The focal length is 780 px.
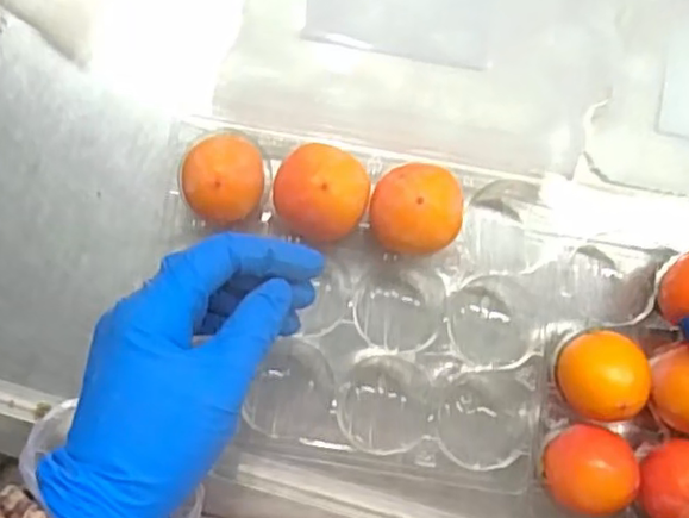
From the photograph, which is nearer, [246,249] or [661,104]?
[246,249]

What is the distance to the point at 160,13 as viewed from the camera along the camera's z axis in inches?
15.98

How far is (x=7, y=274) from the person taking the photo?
0.395 metres

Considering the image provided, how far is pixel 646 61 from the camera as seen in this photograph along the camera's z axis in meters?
0.409

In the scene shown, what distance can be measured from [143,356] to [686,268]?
25.7 centimetres

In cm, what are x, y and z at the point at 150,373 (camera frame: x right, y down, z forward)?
(-6.7, 4.0, 27.2)

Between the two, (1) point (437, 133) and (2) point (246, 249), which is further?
(1) point (437, 133)

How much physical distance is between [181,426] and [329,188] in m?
0.129

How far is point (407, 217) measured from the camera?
0.349 m

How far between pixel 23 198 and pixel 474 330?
0.786 ft

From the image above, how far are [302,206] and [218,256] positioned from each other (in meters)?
0.067

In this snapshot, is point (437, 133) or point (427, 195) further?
point (437, 133)

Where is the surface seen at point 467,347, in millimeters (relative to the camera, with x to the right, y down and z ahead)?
(63, 46, 405)

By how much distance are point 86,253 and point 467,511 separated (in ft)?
0.769

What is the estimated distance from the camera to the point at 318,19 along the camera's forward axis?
15.86 inches

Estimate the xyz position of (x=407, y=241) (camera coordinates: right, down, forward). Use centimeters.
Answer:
(2.9, -0.8, 35.6)

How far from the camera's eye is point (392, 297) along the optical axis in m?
0.399

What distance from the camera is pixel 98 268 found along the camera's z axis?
396mm

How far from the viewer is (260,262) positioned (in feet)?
1.000

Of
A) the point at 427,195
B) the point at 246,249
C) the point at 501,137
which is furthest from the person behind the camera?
the point at 501,137

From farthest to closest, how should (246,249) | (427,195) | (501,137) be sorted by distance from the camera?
(501,137)
(427,195)
(246,249)

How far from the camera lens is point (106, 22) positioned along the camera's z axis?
1.334 ft

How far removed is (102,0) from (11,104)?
0.071m
